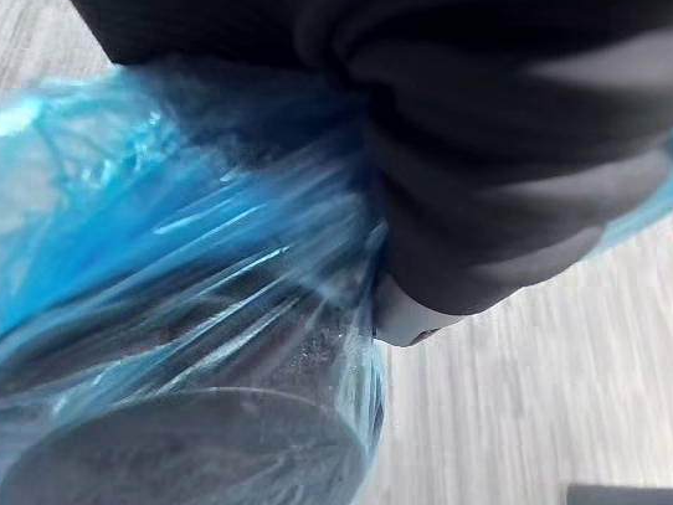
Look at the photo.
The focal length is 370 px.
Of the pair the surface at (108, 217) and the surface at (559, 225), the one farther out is the surface at (108, 217).
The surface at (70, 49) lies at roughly 630 mm from the camera.
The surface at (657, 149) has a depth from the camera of 78 mm.
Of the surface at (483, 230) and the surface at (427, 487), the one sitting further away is the surface at (427, 487).
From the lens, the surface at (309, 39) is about 76 mm away.
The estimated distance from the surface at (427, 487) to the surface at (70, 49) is 1036 mm.
